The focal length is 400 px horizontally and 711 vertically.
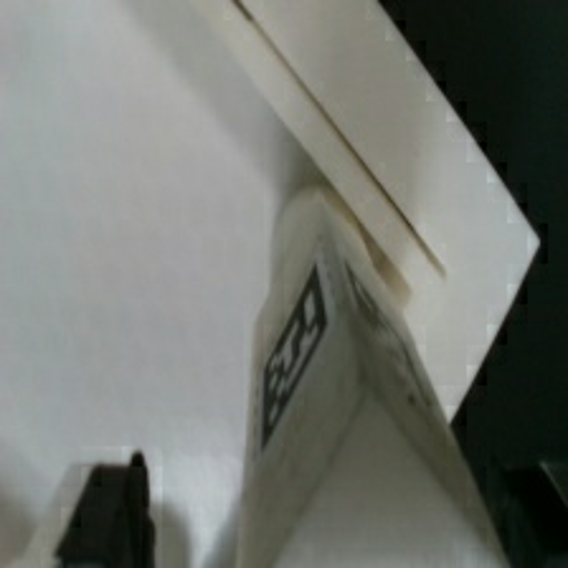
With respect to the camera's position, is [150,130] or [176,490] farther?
[176,490]

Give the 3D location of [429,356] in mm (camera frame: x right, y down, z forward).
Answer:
(44, 14, 125)

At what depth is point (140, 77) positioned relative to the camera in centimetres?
13.0

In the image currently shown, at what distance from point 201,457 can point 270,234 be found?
58 millimetres

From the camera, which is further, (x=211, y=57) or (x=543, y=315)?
(x=543, y=315)

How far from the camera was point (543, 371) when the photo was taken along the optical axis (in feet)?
0.513

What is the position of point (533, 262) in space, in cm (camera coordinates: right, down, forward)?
(9.0, -0.3, 14.8)

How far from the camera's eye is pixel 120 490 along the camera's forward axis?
0.244 feet

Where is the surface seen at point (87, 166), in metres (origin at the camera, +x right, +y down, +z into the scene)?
(-0.067, -0.021, 0.135)

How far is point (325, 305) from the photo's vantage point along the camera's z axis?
0.257 feet

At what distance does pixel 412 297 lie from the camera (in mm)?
121

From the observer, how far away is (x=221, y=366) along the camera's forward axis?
0.149 m

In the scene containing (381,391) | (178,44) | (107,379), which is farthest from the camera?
(107,379)

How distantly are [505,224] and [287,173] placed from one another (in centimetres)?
6.8

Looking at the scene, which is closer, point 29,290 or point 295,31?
point 295,31

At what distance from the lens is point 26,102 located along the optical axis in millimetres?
131

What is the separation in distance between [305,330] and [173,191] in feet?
0.240

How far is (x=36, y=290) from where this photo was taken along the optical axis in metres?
0.142

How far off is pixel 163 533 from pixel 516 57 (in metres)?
0.163

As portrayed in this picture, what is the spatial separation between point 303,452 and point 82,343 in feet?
0.374

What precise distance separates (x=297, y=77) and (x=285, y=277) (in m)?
0.031

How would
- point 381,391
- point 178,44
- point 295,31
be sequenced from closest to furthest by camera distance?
point 381,391 < point 295,31 < point 178,44

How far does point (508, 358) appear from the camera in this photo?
15.5 centimetres
